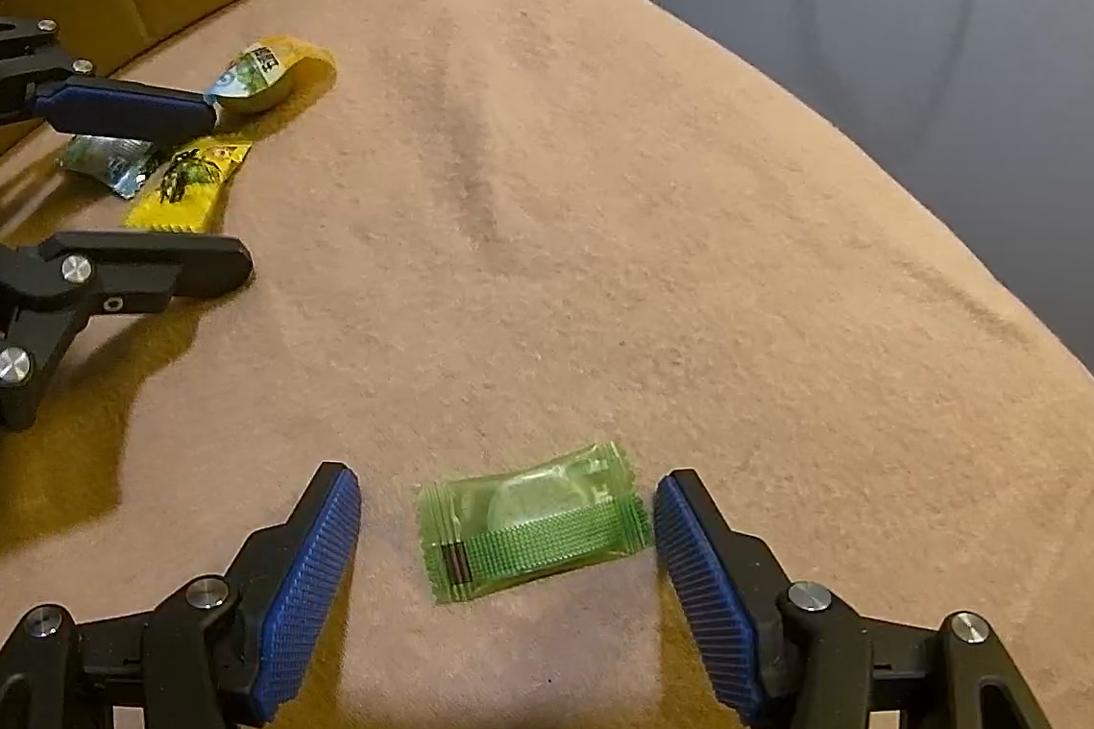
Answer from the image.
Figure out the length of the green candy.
4.6 cm.

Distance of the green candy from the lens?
11.5 cm.

